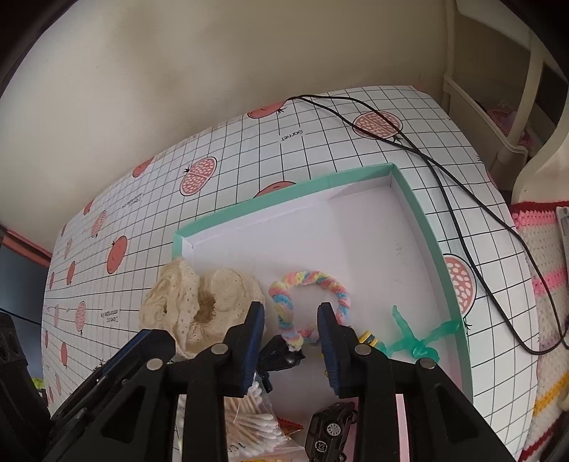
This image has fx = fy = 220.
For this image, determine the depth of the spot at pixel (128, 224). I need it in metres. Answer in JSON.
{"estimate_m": 0.305}

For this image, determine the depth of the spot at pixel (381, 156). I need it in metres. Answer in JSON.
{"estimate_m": 0.208}

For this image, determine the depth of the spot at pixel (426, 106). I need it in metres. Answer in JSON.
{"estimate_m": 0.219}

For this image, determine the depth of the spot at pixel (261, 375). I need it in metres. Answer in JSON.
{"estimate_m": 0.136}

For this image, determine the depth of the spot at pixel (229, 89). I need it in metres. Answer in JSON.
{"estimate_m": 0.308}

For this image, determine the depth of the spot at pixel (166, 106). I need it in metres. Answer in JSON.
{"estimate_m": 0.314}

